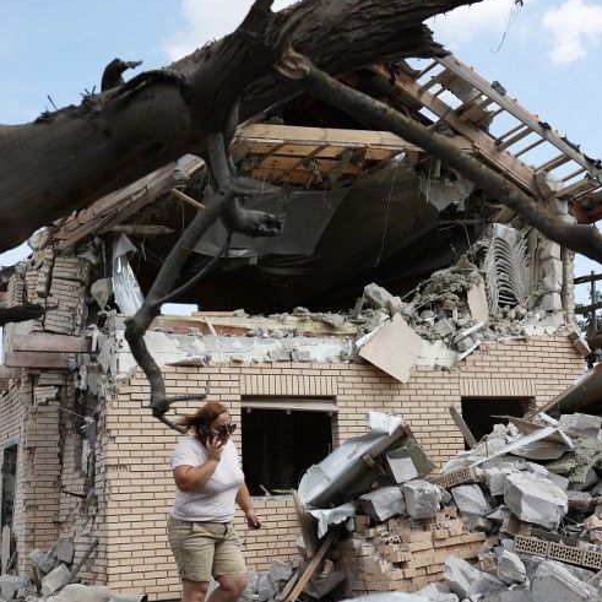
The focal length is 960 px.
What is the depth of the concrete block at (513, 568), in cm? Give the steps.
Edge pixels: (507, 548), (507, 584)
Real size ≈ 27.7 cm
Apparent size = 584 − 548 = 36 px
Distance from the camera = focal length × real size ÷ apparent size = 960 × 27.7 ÷ 36 = 738.7 cm
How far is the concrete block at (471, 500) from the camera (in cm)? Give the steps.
Edge pixels: (450, 490), (493, 510)
Real size ≈ 41.2 cm
Apparent size = √((493 − 450)² + (510 − 490)²) = 47 px
Distance from the camera = focal length × real size ÷ apparent size = 960 × 41.2 ÷ 47 = 841.5 cm
